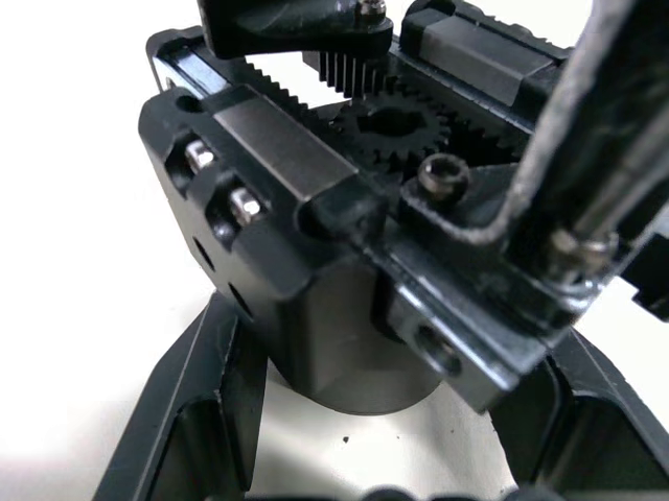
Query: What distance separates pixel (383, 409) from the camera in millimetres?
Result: 90 mm
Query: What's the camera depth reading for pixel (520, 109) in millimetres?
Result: 61 mm
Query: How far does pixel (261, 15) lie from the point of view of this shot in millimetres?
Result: 62 mm
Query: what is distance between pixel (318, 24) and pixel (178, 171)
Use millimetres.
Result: 32 mm
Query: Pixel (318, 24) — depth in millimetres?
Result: 65 mm
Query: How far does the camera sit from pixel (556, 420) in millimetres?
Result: 63 mm
